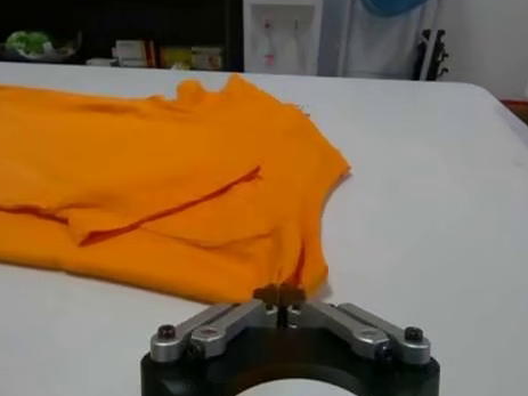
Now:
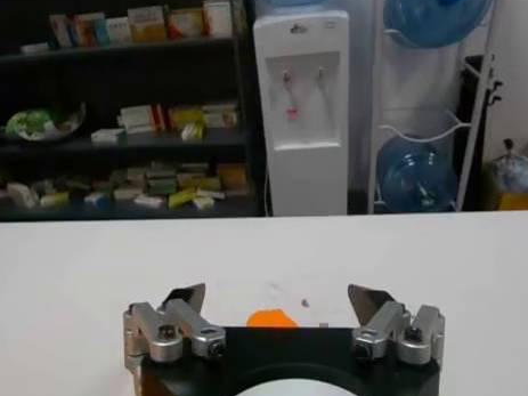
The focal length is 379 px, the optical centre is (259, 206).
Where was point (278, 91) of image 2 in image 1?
[259, 36]
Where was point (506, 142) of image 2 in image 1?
hidden
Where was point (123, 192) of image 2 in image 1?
hidden
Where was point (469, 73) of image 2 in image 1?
[423, 45]
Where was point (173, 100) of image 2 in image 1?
[166, 41]
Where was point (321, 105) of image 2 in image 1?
[294, 54]
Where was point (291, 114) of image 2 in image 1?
[268, 59]
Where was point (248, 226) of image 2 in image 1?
[220, 75]
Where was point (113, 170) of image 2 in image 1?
hidden
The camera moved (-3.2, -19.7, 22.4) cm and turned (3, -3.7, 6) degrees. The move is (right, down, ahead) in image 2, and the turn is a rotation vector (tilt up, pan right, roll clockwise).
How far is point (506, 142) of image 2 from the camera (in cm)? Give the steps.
Match in image 1: hidden, so can't triangulate
Estimated depth ≈ 140.3 cm
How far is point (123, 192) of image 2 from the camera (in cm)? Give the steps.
Match in image 1: hidden, so can't triangulate
Estimated depth ≈ 180.6 cm
